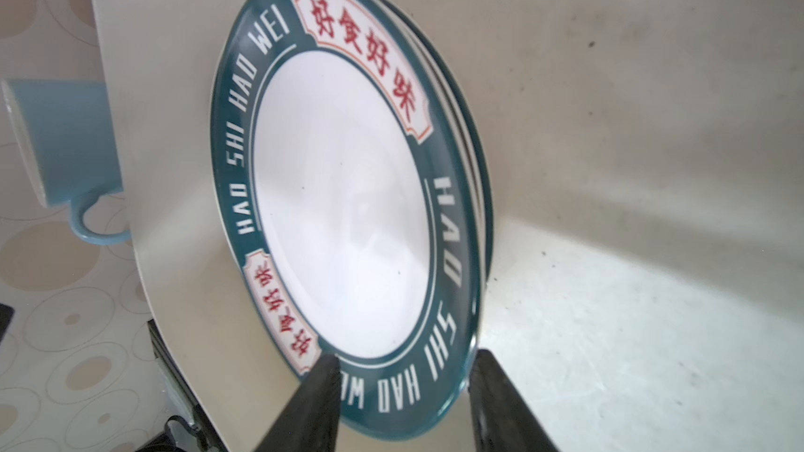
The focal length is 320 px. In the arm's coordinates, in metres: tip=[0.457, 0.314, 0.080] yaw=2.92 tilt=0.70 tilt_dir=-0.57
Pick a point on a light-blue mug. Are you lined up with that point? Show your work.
Light-blue mug: at (67, 143)
Going straight down, the gripper lands at: (436, 333)
Offset right in the picture ≈ -0.250 m
Offset up in the picture ≈ 0.049 m
Picture right, in the arm's axes = (cos(yaw), sin(yaw)) = (cos(2.92), sin(2.92)) = (-0.976, 0.220)
Picture up, in the arm's axes = (-sin(yaw), cos(yaw)) = (-0.220, -0.976)
Move = offset right · picture right + offset up · picture up = -0.250 · (-0.976, 0.220) + 0.049 · (-0.220, -0.976) = (0.233, -0.103) m
Target = tip + move = (0.457, 0.314) + (0.233, -0.103) = (0.690, 0.211) m
Distance to move = √(0.233² + (-0.103)²) = 0.255 m
Lined up (within 0.02 m)? 0.255 ≥ 0.02, so no
